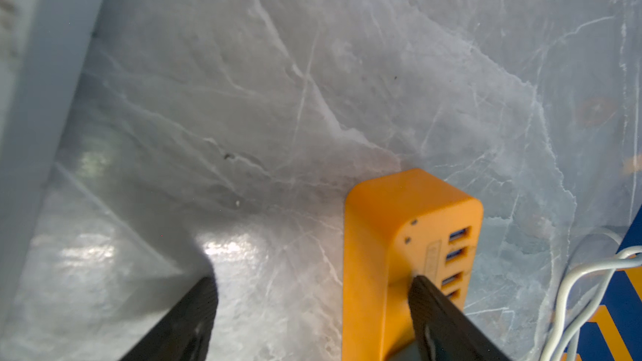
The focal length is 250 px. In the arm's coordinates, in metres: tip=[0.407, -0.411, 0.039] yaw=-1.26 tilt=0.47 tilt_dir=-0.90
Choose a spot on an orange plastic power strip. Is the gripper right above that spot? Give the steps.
Orange plastic power strip: pixel (375, 238)
Going straight down, the gripper lands at: (298, 259)
Error right in the picture ≈ 0.021 m
Error up in the picture ≈ 0.020 m
Picture right, in the arm's axes = (cos(yaw), sin(yaw)) = (cos(-1.26), sin(-1.26)) = (0.306, -0.952)
Picture up, in the arm's axes = (-sin(yaw), cos(yaw)) = (0.952, 0.306)
Move = error right × picture right + error up × picture up = 0.021 × (0.306, -0.952) + 0.020 × (0.952, 0.306) = (0.025, -0.014) m
Target = tip + move = (0.407, -0.411) + (0.025, -0.014) = (0.432, -0.425) m
Length of the move = √(0.025² + (-0.014)²) = 0.029 m
Lined up (within 0.02 m)? 0.029 ≥ 0.02, so no
